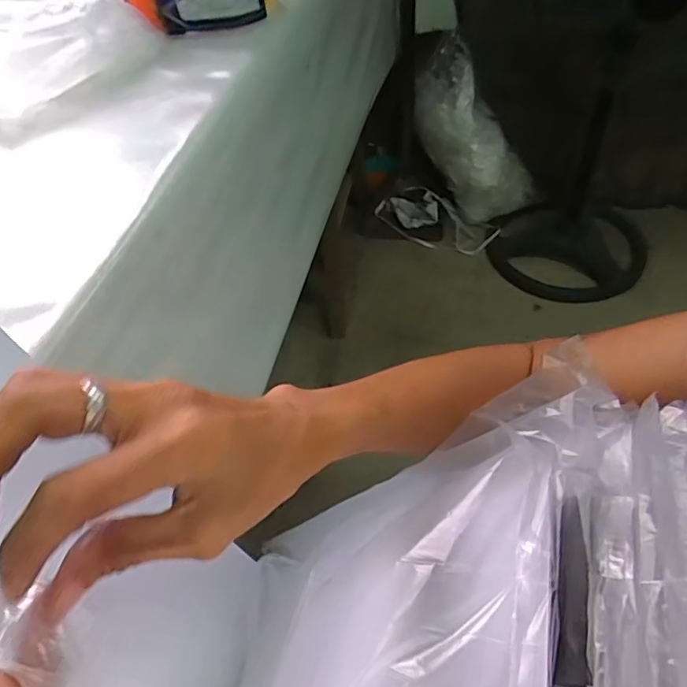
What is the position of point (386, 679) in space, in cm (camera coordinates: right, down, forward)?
(1.6, 12.3, 20.1)

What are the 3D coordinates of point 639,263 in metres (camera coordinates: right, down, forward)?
(0.790, -0.214, 1.463)

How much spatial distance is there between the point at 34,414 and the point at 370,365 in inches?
49.70

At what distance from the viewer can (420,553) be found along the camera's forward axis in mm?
223

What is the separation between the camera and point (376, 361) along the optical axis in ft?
4.62

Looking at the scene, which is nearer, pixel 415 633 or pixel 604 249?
pixel 415 633

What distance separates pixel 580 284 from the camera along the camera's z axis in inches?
57.73

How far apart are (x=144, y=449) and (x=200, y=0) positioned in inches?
23.81

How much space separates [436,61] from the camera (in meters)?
1.44

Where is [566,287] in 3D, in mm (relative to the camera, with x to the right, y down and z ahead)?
(597, -151, 1469)

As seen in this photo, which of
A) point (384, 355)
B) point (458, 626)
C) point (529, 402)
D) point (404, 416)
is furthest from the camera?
point (384, 355)

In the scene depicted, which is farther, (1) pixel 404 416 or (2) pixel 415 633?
(1) pixel 404 416

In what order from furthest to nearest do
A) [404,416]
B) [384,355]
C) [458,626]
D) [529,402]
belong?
[384,355]
[404,416]
[529,402]
[458,626]

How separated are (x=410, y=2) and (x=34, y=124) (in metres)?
1.17

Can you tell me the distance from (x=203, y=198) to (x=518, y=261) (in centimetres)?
123.2

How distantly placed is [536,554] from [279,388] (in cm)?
13.7

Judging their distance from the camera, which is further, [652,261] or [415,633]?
[652,261]

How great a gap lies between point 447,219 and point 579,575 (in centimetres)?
155.8

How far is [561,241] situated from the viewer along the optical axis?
1523 mm

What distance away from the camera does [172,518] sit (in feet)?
0.66

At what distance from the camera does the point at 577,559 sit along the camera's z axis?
204 millimetres

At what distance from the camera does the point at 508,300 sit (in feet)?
4.76

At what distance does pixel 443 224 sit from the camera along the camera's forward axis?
5.511 feet
